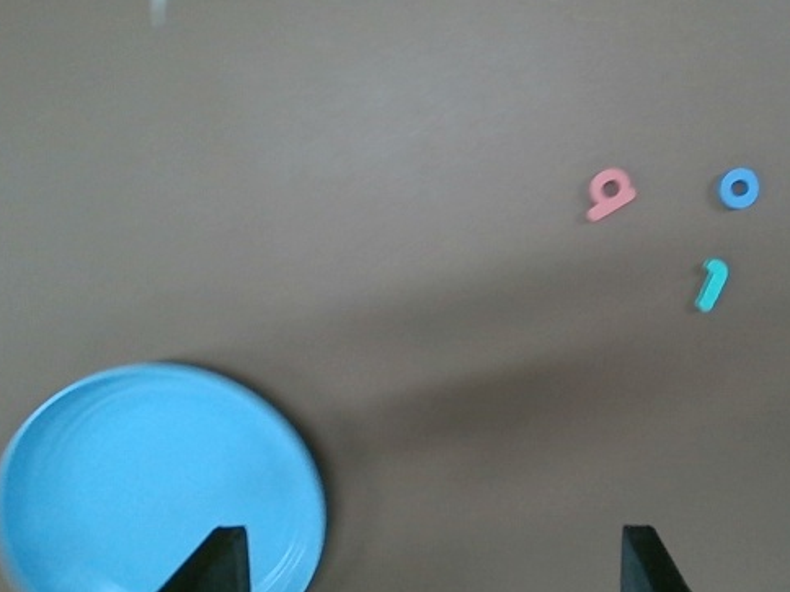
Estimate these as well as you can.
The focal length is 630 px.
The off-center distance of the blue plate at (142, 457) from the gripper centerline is 20.3 centimetres to the left.
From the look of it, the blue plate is 40.0 centimetres from the camera.
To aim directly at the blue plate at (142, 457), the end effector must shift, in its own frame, down.
